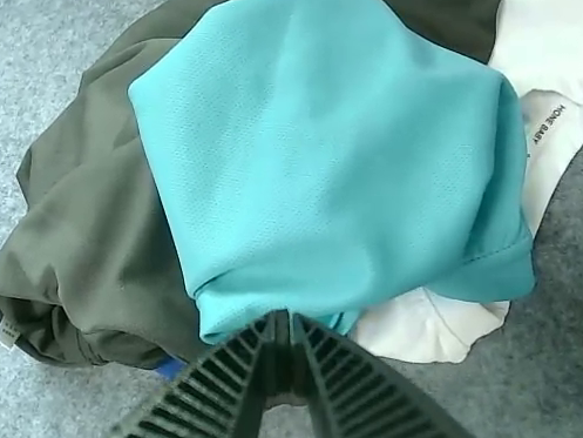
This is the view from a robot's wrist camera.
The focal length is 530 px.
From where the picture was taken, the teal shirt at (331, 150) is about 20 centimetres away.
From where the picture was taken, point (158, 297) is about 23 centimetres away.
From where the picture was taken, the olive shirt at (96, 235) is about 24 centimetres away.
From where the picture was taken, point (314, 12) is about 22 centimetres away.
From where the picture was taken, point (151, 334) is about 22 centimetres away.
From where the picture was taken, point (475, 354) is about 26 centimetres away.
